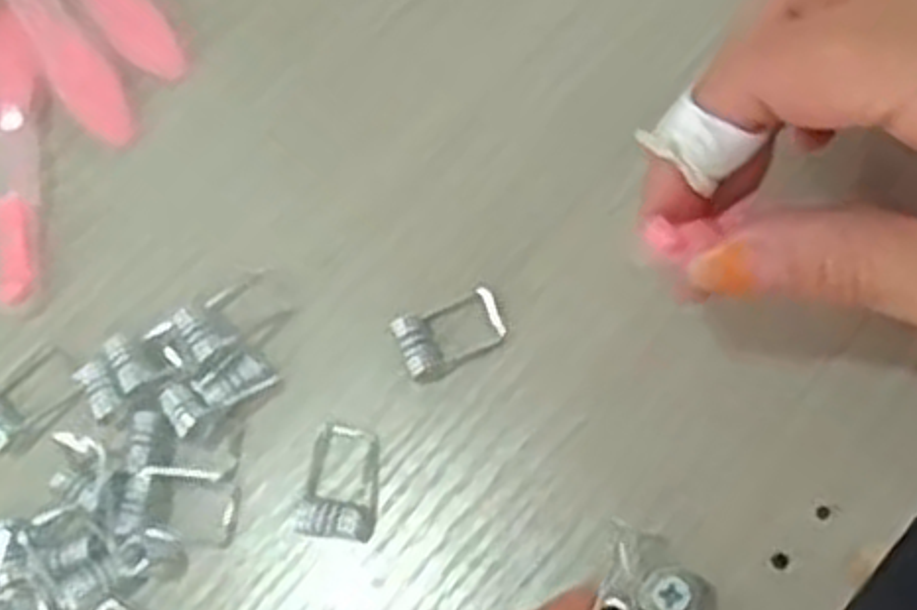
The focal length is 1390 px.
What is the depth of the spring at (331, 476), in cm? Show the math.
Edges: (337, 423), (337, 543)
Physical size ≈ 2.5 cm
Size in pixels = 543 - 423 = 120 px
Depth = focal length · physical size / size in pixels = 1390 · 2.5 / 120 = 29.0 cm
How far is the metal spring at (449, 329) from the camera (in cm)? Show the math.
Edges: (399, 356), (504, 315)
Physical size ≈ 2.5 cm
Size in pixels = √((504 - 399)² + (356 - 315)²) = 113 px
Depth = focal length · physical size / size in pixels = 1390 · 2.5 / 113 = 30.8 cm
